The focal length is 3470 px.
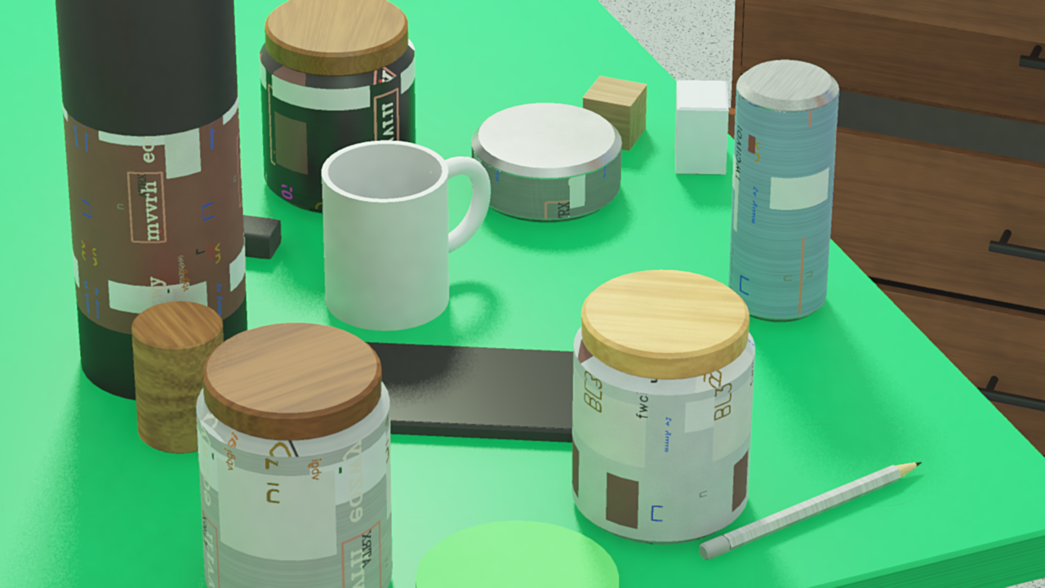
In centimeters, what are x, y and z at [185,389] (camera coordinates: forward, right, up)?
(172.2, -16.7, -4.8)

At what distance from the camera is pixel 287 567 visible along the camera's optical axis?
62.64 inches

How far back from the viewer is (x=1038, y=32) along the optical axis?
3.107 m

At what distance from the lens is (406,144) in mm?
1859

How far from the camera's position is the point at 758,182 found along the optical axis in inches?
71.29

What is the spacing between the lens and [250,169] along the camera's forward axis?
1.996 m

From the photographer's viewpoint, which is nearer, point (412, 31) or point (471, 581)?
point (471, 581)

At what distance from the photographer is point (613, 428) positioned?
1645 millimetres

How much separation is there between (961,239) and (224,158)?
171.3cm

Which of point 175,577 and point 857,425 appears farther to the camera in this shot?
point 857,425

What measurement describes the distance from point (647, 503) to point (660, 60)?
100.75 inches

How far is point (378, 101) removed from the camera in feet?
6.287

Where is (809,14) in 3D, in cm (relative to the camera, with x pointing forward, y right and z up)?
(336.6, 27.8, 27.1)

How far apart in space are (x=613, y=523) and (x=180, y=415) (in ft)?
0.746

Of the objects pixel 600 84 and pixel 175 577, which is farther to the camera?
pixel 600 84

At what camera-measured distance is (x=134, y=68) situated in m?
1.684

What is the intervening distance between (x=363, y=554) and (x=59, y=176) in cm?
46.7

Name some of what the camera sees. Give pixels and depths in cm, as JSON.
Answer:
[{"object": "jar", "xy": [295, 461], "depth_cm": 156.1}]
